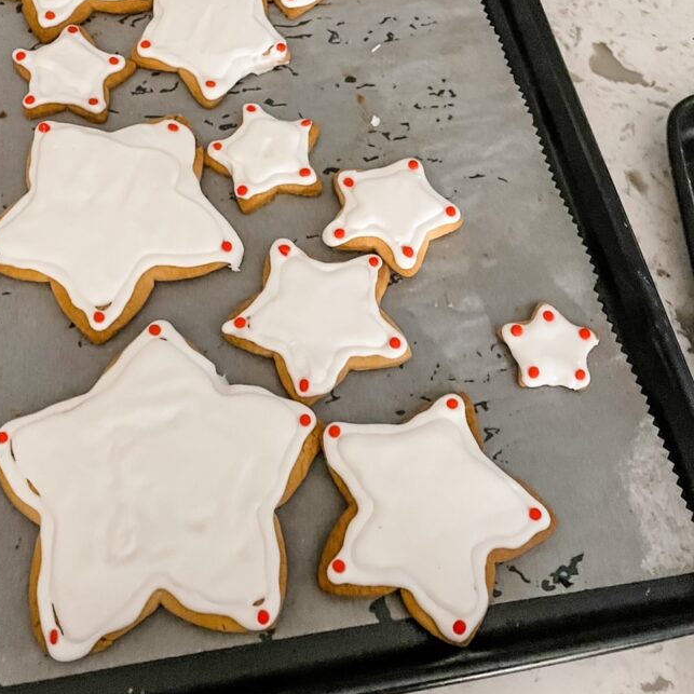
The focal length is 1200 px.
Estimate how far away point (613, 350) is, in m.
0.511
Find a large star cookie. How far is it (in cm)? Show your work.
Pixel: (157, 497)
Opposite edges: (35, 613), (267, 391)
Size in the image = sqrt((267 - 35)^2 + (613 - 391)^2) = 321 px
True size ≈ 12.6 cm
Distance = focal length * true size / size in the image = 1200 * 12.6 / 321 = 47.1 cm
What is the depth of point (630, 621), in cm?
45.8
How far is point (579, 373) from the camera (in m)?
0.500
